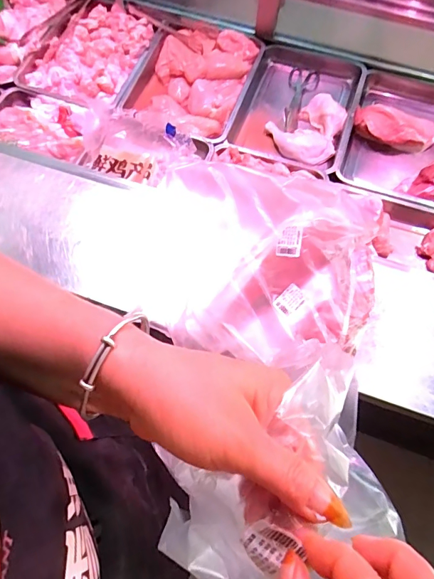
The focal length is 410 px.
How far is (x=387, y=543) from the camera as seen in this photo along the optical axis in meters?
0.184

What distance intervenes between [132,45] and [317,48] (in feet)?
1.654

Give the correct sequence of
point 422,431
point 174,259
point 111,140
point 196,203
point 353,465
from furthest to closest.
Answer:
point 422,431 → point 111,140 → point 174,259 → point 196,203 → point 353,465

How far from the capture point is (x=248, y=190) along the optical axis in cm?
55.0

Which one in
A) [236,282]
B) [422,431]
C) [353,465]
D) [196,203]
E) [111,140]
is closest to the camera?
[353,465]

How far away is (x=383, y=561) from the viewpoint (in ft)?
0.587

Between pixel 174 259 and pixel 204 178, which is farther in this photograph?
pixel 174 259

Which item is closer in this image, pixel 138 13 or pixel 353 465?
pixel 353 465

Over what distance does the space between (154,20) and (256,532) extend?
1264 mm

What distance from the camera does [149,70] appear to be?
3.539ft

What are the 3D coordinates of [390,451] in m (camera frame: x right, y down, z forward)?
(0.488, 0.454, 1.140)

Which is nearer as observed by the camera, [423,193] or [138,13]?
[423,193]

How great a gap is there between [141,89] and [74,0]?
1.098 ft

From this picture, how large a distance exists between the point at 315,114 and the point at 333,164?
6.49 inches

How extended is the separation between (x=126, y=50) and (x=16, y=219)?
0.723 m

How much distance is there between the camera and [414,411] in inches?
20.34

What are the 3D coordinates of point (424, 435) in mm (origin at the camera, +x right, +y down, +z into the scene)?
(523, 369, 1025)

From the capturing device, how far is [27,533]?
0.645 ft

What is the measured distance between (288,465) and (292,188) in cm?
38.8

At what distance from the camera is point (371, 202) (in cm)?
86.6

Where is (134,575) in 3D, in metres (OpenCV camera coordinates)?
(-0.066, 0.231, 0.328)

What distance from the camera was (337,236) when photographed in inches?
20.76

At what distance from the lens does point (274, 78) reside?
110.4 centimetres
